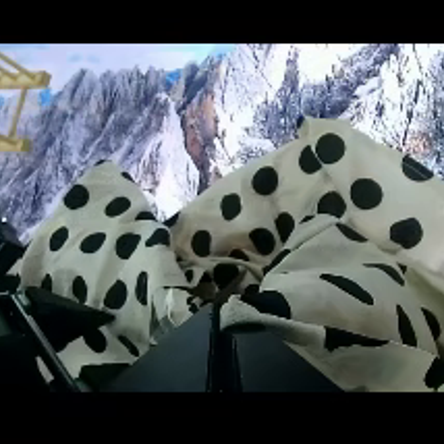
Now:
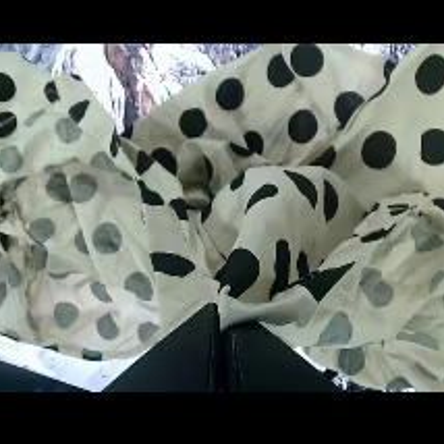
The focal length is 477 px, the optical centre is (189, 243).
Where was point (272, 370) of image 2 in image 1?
on the gripper
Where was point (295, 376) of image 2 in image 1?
on the gripper
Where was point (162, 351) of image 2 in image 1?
on the gripper
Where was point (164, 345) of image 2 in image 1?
on the gripper
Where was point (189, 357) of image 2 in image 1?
on the gripper
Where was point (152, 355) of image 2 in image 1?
on the gripper
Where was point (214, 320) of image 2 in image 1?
on the gripper
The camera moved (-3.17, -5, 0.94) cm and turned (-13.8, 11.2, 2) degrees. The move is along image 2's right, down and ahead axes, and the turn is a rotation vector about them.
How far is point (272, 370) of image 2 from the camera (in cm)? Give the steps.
Match in image 1: it moves with the camera, so can't triangulate
Estimated depth ≈ 11.1 cm
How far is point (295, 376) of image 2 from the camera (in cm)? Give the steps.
Match in image 1: it moves with the camera, so can't triangulate
Estimated depth ≈ 10.7 cm
